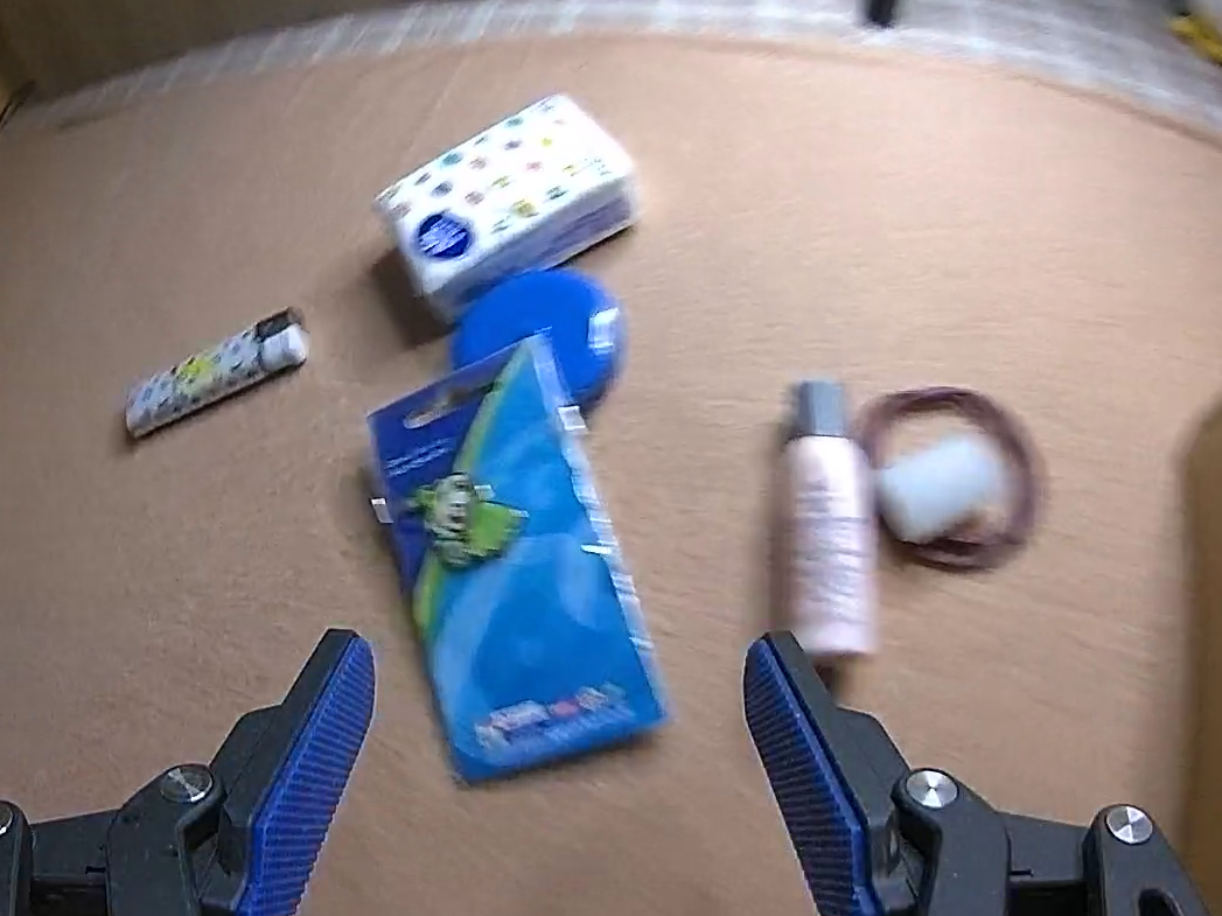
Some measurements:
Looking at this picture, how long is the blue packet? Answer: 104 mm
